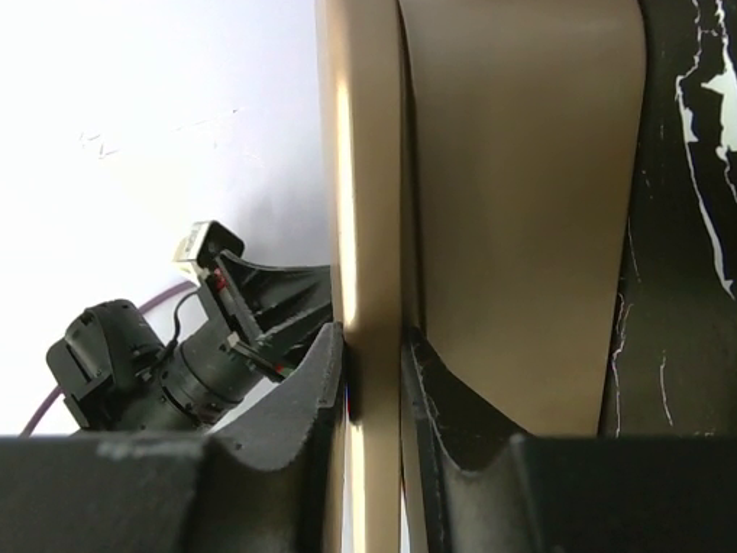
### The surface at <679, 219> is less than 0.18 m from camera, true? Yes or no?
Yes

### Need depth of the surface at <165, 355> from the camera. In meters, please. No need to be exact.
0.40 m

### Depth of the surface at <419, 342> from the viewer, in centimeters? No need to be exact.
13 cm

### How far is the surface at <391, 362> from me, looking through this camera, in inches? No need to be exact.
5 in

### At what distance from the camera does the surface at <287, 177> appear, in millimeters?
484 mm

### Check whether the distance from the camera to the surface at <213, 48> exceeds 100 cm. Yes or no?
No

